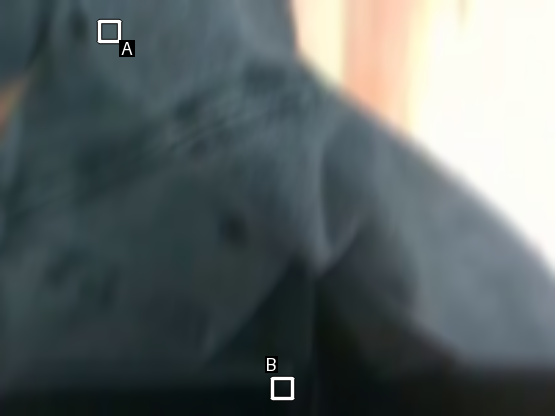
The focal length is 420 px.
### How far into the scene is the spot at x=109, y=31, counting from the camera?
11.7 cm

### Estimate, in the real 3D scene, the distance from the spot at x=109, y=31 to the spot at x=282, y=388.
11.4 cm

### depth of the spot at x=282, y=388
3.5 cm

